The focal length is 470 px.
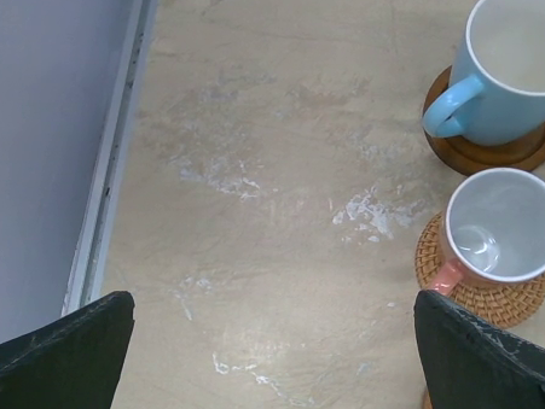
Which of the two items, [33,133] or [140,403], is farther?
[33,133]

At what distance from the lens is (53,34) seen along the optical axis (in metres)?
0.407

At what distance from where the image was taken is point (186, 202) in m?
0.402

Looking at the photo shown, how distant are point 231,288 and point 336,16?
265mm

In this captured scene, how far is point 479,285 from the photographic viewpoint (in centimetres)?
29.8

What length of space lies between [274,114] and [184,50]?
112mm

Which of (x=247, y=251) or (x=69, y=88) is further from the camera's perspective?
(x=69, y=88)

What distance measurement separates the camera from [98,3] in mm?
466

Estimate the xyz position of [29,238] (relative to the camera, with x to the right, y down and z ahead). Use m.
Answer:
(-0.196, 0.028, 0.388)

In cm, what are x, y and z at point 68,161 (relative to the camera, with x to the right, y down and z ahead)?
(-18.2, -3.9, 43.1)

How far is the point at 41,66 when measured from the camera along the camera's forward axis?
0.395m

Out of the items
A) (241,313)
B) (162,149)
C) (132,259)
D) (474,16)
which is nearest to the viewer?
(474,16)

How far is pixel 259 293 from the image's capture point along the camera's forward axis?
0.369 metres

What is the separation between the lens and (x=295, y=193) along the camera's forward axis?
390 mm

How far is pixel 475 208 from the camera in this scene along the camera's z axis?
31.5cm

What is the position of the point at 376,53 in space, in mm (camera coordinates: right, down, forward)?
(93, -134, 418)

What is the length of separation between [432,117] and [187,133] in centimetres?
21.7

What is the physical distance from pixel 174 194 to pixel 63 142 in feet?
0.370

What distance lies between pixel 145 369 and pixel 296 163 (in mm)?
205

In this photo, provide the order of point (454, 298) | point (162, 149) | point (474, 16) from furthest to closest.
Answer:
point (162, 149), point (454, 298), point (474, 16)

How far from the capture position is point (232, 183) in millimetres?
401

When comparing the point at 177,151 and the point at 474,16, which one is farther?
the point at 177,151

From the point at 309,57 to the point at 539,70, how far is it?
0.620 feet
